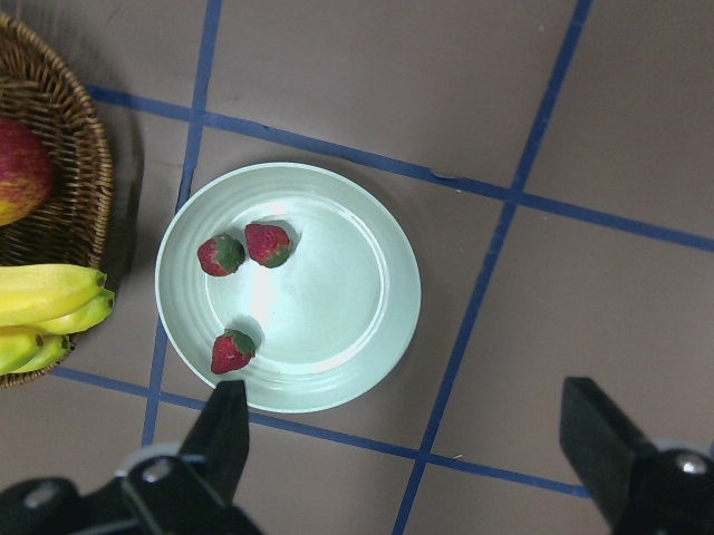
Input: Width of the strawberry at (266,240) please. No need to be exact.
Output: The estimated width of the strawberry at (266,240) is 30 millimetres.
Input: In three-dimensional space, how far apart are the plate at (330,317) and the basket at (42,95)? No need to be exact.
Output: The basket at (42,95) lies at a distance from the plate at (330,317) of about 263 millimetres.
